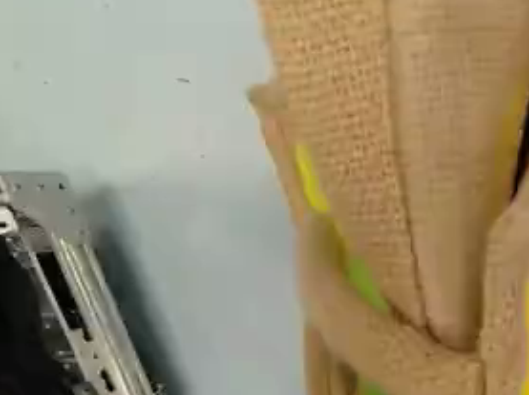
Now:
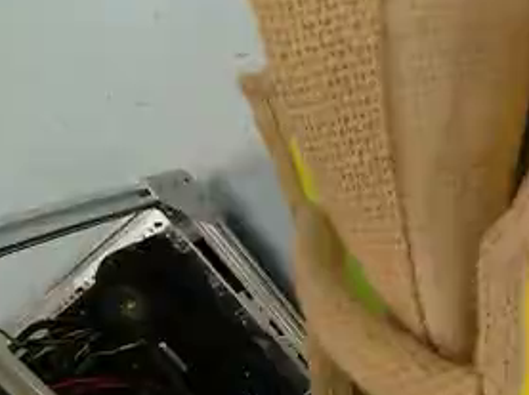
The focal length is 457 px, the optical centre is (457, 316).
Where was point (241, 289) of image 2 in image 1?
[79, 326]
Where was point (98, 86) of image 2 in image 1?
[9, 49]
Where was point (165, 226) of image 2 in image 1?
[10, 228]
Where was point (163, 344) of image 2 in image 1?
out of view
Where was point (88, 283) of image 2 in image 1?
out of view
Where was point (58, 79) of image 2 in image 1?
out of view
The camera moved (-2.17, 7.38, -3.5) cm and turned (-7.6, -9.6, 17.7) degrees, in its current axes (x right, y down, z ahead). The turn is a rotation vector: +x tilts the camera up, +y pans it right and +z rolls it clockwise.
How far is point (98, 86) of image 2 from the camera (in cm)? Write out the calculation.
Match in image 1: (9, 49)
Lens distortion: too large to triangulate
Depth ~ 50.0 cm
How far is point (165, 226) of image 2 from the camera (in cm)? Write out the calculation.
Match in image 1: (10, 228)
Lens distortion: too large to triangulate
Depth ~ 45.8 cm
